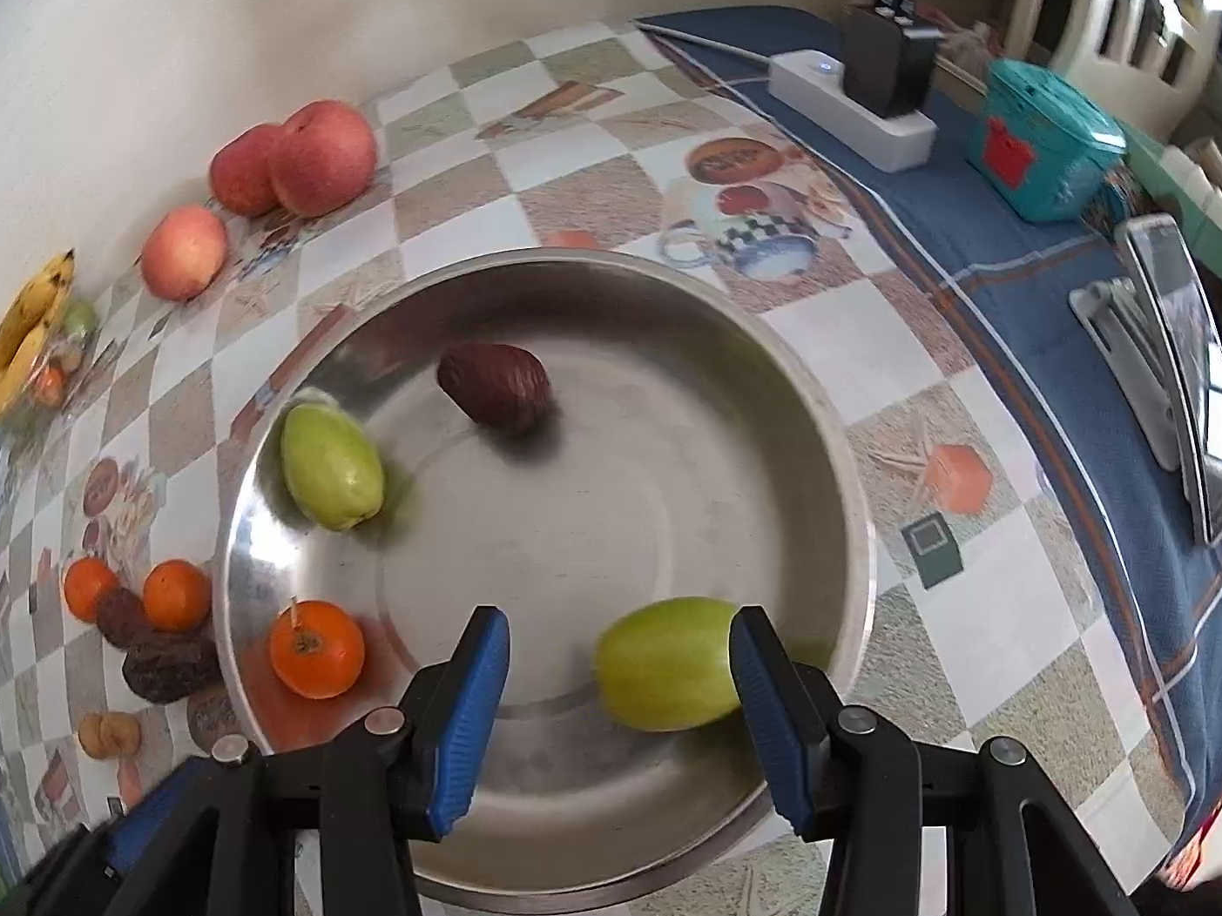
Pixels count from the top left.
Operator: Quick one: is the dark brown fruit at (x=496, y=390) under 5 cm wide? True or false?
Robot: true
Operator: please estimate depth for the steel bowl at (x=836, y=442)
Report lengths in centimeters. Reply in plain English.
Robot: Roughly 15.3 cm from the viewpoint.
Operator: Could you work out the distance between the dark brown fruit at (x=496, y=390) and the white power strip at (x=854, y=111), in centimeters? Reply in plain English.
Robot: My estimate is 26.1 cm.
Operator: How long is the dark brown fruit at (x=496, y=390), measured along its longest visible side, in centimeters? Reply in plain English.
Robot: It measures roughly 4.8 cm.
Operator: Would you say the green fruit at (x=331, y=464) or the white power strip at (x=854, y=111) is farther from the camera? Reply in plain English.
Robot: The white power strip.
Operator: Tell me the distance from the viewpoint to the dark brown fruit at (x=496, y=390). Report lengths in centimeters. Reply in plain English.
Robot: 18.7 cm, roughly.
